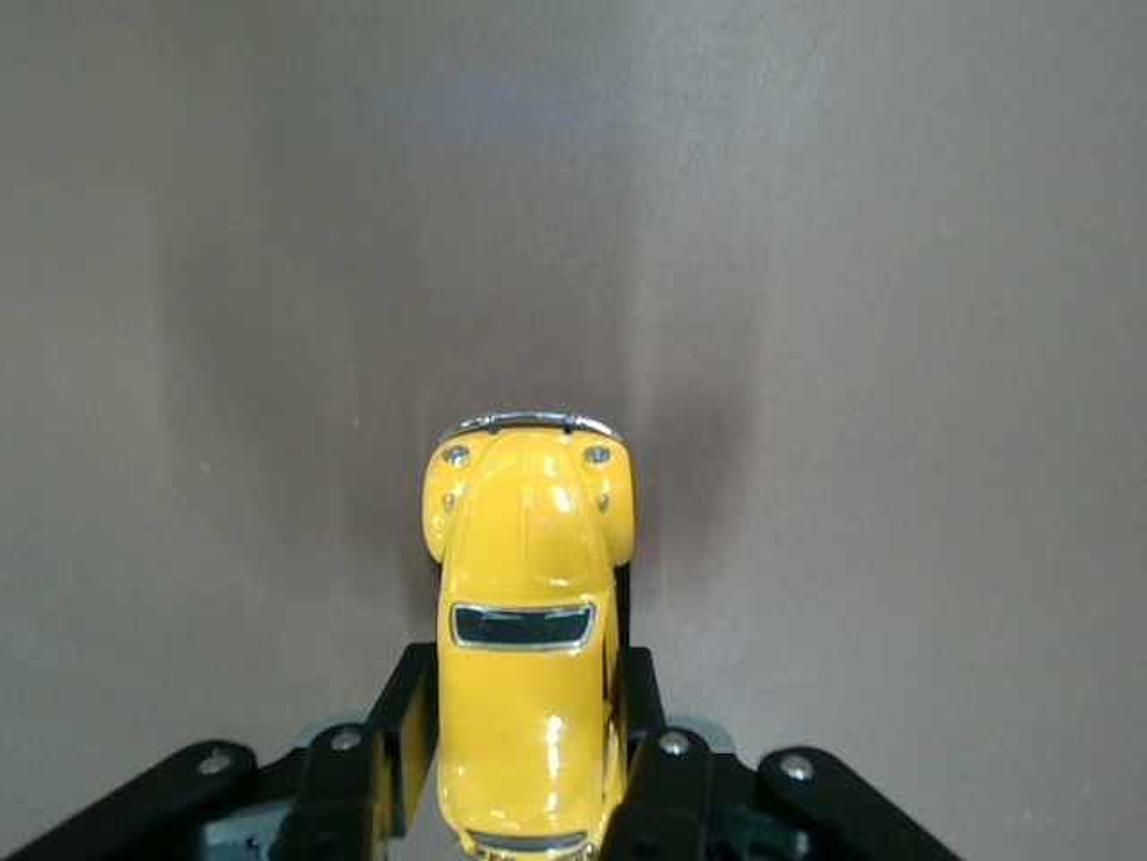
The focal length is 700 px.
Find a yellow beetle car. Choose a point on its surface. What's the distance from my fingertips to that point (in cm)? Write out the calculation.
Where the fingertips would meet: pixel (532, 686), depth ≈ 16.4 cm
Yellow beetle car: pixel (527, 492), depth ≈ 13.8 cm
Ahead = object depth - fingertip depth = 13.8 - 16.4 = -2.6 cm
Right of the fingertips ≈ 0.1 cm
Down from the fingertips ≈ -4.8 cm
Straight-line distance = √(ahead² + right² + down²) = √((-2.6)² + 0.1² + (-4.8)²) = 5.5 cm
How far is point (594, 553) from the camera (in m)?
0.14
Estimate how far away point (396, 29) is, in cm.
15.5
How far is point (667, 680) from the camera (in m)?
0.17
